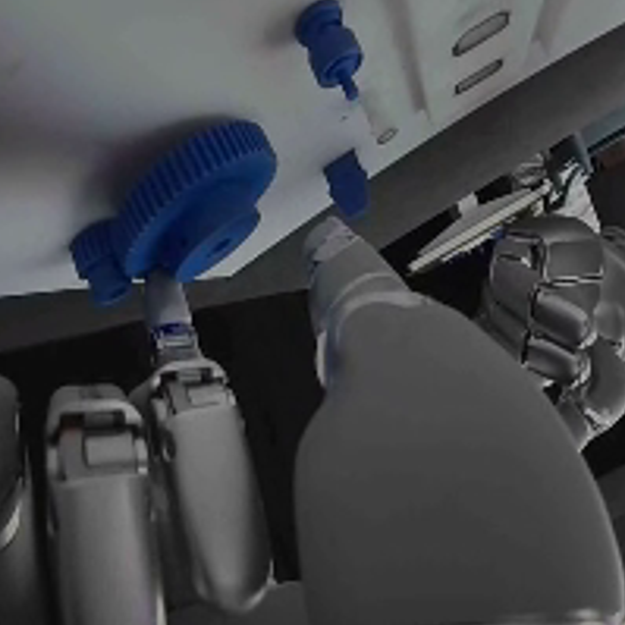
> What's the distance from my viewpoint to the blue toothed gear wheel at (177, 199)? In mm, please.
121 millimetres
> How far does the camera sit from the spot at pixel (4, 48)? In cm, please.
5.9 centimetres
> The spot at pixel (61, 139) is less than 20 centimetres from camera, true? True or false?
true
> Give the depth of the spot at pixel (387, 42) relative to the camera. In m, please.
0.129 metres
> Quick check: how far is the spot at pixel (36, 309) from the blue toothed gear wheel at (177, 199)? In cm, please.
11.8 centimetres
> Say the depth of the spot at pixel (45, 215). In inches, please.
4.4 inches
